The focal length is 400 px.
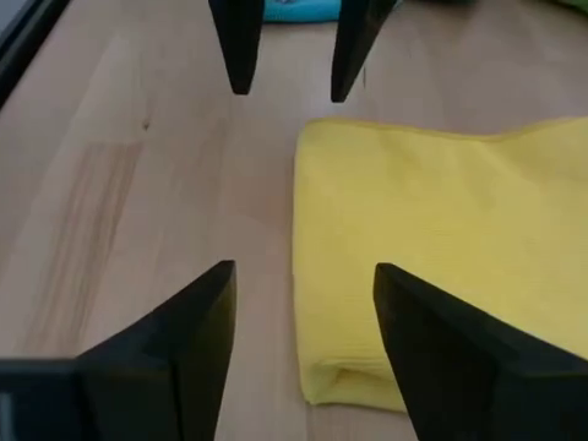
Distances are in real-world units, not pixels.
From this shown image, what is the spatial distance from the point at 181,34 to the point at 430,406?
0.302 metres

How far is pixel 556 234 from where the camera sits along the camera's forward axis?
22.1 centimetres

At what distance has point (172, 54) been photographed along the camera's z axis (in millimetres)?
281

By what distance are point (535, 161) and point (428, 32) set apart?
0.498ft

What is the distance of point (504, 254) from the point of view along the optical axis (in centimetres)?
21.0

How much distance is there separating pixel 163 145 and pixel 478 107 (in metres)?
0.211

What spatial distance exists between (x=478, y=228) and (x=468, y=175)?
3.6cm

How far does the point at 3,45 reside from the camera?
26.3cm

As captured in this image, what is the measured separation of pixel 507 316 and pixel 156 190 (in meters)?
0.183

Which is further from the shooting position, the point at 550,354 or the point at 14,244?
the point at 14,244

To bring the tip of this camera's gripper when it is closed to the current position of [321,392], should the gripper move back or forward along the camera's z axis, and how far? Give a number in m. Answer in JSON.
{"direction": "forward", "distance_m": 0.048}

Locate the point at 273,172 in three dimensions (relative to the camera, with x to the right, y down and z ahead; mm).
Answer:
(-12, -27, 226)

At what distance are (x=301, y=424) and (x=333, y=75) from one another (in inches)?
5.89

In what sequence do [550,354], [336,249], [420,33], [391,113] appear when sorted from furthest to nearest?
1. [420,33]
2. [391,113]
3. [336,249]
4. [550,354]

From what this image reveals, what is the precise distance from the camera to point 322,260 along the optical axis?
0.188m

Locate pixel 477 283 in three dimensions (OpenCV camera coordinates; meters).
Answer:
(0.087, 0.030, 0.197)

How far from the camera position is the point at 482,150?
24.8 cm

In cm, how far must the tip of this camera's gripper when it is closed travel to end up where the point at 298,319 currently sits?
6.3

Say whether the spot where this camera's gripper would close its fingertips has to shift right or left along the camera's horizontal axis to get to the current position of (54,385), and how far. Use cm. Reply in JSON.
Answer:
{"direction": "left", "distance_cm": 2.5}

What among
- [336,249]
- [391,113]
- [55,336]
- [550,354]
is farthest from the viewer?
[391,113]

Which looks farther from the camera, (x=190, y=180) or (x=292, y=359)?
(x=190, y=180)

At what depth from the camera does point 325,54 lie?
29.8cm

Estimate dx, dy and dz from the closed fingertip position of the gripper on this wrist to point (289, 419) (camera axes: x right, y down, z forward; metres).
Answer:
(-0.004, 0.058, 0.043)

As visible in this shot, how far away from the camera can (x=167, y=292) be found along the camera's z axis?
0.177 meters

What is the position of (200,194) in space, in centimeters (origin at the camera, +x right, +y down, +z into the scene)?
(-5.1, -1.4, 21.1)

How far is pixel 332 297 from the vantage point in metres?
0.176

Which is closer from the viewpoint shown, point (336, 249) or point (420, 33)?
point (336, 249)
